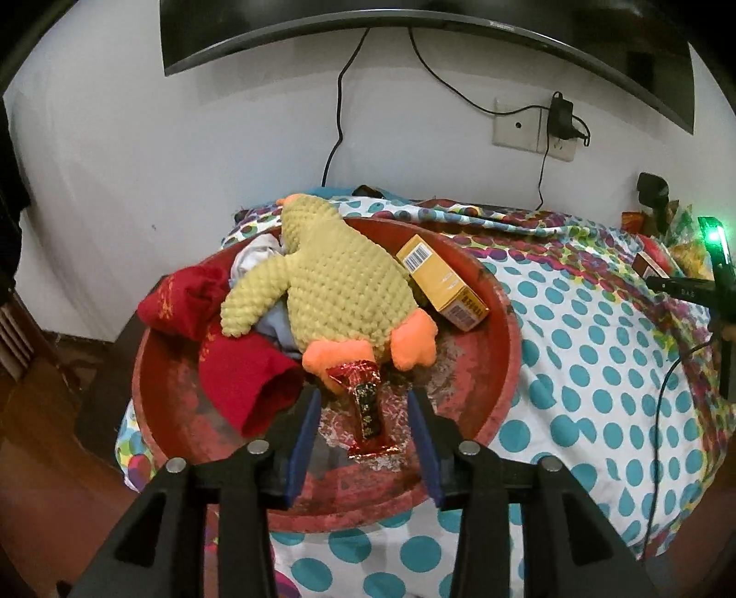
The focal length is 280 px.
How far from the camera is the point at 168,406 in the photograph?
18.9cm

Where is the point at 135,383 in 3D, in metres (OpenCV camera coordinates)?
(-0.181, 0.055, 0.167)

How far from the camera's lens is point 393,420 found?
7.41 inches

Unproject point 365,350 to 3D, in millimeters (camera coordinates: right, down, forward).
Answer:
(2, 22, 175)

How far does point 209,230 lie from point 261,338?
49.1 centimetres

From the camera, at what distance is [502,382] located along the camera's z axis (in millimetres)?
165

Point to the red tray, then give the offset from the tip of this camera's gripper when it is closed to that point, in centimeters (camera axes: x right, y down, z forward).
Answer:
(504, 318), offset (11.2, -3.2, 7.3)

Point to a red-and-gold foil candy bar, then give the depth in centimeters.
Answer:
(368, 414), 16.0 centimeters

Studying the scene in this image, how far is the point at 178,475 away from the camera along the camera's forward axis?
0.191 feet

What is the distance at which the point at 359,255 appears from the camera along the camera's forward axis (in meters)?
0.200

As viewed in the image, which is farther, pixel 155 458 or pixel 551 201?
pixel 551 201

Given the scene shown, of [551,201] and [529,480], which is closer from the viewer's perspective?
[529,480]

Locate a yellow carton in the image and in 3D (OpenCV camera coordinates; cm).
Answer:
(442, 281), at (6.4, -2.7, 22.0)

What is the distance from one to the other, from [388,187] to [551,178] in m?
0.317

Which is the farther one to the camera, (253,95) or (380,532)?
(253,95)

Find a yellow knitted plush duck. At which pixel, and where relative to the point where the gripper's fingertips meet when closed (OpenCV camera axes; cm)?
(341, 285), offset (-1.4, -5.4, 5.4)

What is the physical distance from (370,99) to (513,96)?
237 mm

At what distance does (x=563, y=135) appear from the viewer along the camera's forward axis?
0.971 ft

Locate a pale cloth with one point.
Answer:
[255, 258]

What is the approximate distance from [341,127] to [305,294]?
35.6 cm

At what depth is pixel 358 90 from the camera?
0.344m

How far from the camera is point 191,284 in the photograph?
175 mm
